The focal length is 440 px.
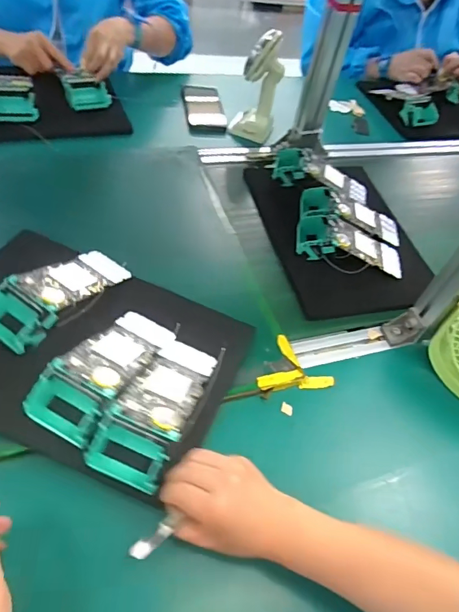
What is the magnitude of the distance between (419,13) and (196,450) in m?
1.350

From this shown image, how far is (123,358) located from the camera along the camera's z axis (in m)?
0.480

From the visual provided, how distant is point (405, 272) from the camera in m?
0.709

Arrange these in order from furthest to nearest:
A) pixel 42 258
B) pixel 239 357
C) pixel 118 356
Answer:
pixel 42 258 → pixel 239 357 → pixel 118 356

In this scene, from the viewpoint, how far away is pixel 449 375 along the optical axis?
58.0 cm

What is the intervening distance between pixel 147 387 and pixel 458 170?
116.4cm

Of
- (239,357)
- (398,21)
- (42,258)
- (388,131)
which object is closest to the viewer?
(239,357)

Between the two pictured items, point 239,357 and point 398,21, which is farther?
point 398,21

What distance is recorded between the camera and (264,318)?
60.3cm

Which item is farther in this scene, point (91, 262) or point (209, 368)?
point (91, 262)

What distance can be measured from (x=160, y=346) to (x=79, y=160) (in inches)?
19.93

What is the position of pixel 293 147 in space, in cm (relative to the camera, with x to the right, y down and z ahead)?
(12.6, -30.9, 87.7)

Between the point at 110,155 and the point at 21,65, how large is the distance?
243 millimetres

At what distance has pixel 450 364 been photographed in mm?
579

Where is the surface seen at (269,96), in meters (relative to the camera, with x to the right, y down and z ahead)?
(0.078, -0.402, 0.874)

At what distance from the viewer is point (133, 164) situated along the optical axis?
85.6cm

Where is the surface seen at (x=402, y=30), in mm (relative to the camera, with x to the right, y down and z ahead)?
(475, -754, 1242)

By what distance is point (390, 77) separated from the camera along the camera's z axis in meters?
1.186

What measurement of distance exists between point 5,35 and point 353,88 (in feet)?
2.580

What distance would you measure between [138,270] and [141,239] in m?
0.064

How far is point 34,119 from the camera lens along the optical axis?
808mm

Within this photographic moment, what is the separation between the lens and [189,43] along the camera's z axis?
1056mm

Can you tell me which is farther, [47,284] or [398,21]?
[398,21]
